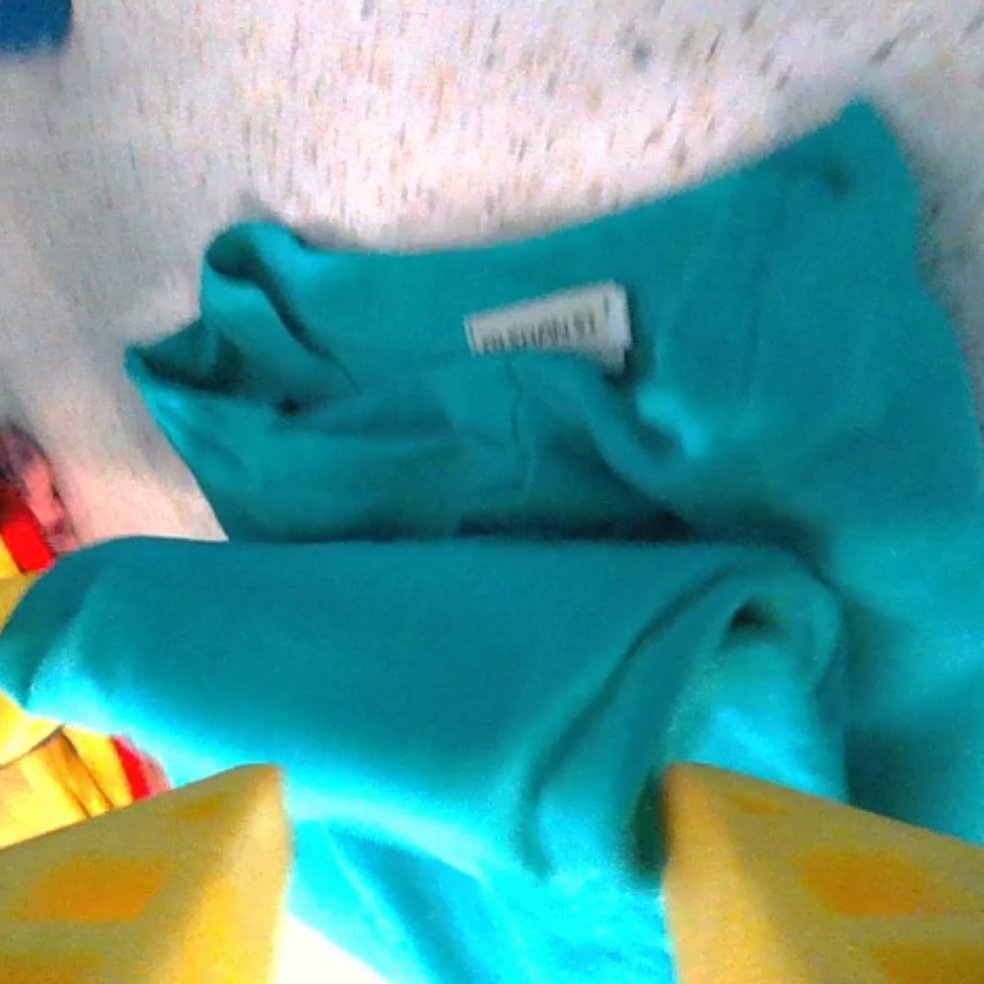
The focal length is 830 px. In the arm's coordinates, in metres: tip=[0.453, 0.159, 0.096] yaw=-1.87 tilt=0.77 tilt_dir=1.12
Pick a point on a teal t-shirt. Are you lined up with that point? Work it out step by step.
Teal t-shirt: at (516, 581)
Going straight down, the gripper lands at: (552, 747)
Error right in the image ≈ -0.024 m
Error up in the image ≈ 0.008 m
Image right, in the arm's axes = (cos(yaw), sin(yaw)) = (cos(-1.87), sin(-1.87)) = (-0.295, -0.956)
Image up, in the arm's axes = (-sin(yaw), cos(yaw)) = (0.956, -0.295)
Move = error right * image right + error up * image up = -0.024 * (-0.295, -0.956) + 0.008 * (0.956, -0.295) = (0.015, 0.021) m
Target = tip + move = (0.453, 0.159) + (0.015, 0.021) = (0.468, 0.180) m
Length of the move = sqrt(0.015^2 + 0.021^2) = 0.026 m
Lined up (within 0.02 m)? 0.026 >= 0.02, so no
